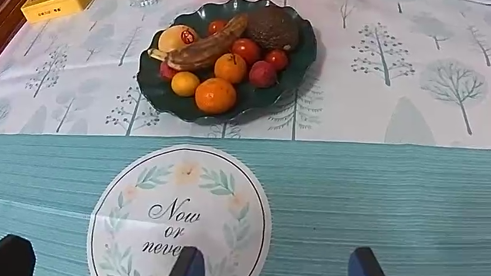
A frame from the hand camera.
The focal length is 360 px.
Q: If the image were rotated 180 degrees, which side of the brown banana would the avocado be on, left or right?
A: left
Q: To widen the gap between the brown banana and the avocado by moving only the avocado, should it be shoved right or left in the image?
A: right
